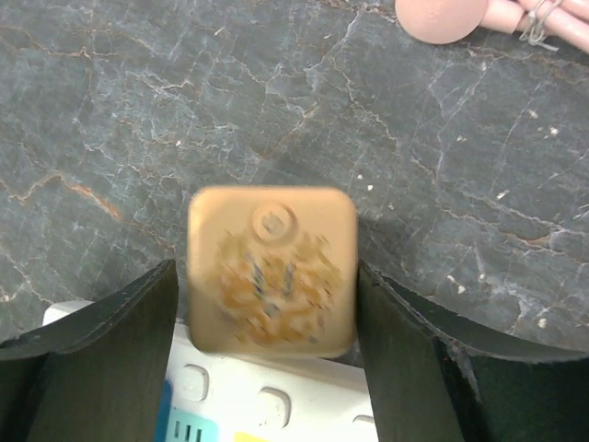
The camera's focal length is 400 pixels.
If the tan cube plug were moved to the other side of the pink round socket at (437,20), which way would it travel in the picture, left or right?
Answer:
right
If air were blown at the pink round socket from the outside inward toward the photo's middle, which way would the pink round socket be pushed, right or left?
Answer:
left
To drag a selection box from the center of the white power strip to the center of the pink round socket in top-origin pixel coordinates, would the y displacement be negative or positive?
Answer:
negative
